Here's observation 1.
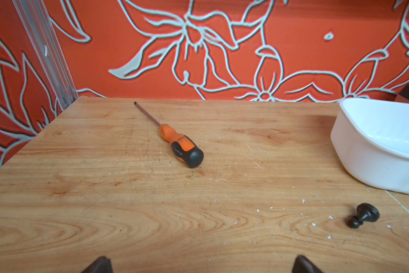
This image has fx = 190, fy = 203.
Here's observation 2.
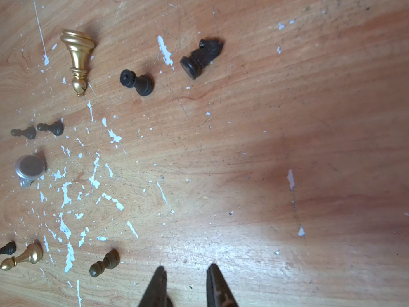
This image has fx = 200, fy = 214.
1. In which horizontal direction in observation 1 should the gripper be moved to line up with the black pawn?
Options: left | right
right
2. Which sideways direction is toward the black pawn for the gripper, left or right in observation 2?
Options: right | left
left
